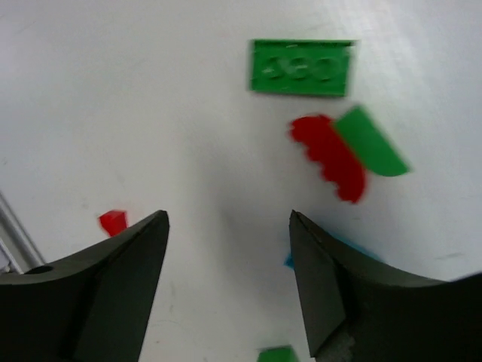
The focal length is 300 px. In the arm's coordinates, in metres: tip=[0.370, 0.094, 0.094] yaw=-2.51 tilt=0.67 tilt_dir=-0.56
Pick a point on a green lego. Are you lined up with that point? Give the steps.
Green lego: at (288, 67)
Spot straight below the gripper: (262, 179)
Gap right in the picture ~ 0.017 m
Gap up in the picture ~ 0.078 m
Picture right, in the arm's axes = (cos(yaw), sin(yaw)) = (cos(-2.51), sin(-2.51)) = (-0.807, -0.590)
Picture up, in the arm's axes = (-sin(yaw), cos(yaw)) = (0.590, -0.807)
Move = gap right * picture right + gap up * picture up = 0.017 * (-0.807, -0.590) + 0.078 * (0.590, -0.807) = (0.032, -0.073) m
Target = tip + move = (0.370, 0.094) + (0.032, -0.073) = (0.402, 0.021) m
Distance to move = sqrt(0.032**2 + (-0.073)**2) = 0.080 m
Lined up (within 0.02 m)? 0.080 >= 0.02, so no
